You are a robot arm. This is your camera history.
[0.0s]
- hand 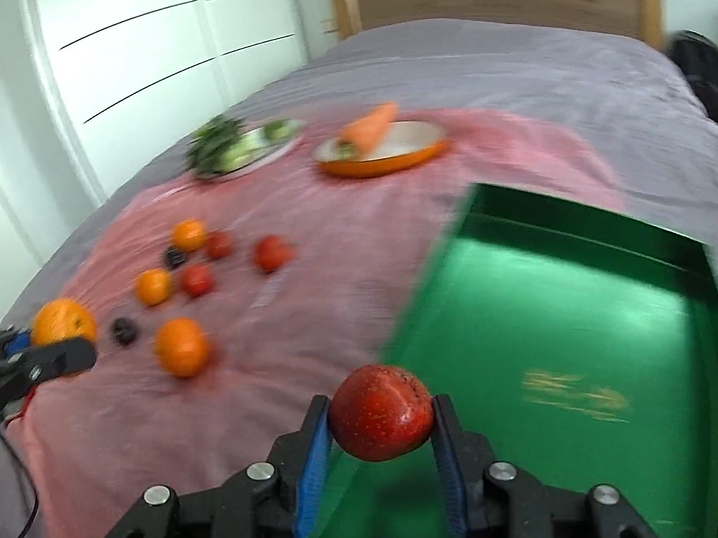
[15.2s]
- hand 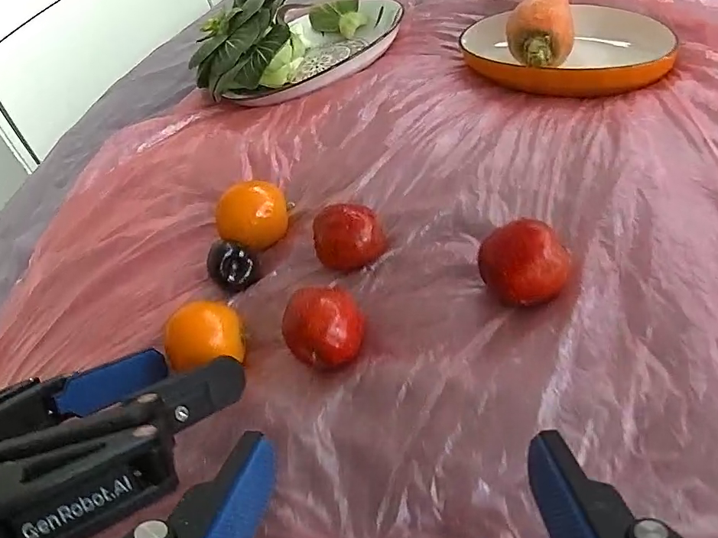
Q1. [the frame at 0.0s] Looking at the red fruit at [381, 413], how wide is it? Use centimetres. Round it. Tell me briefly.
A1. Looks like 3 centimetres.

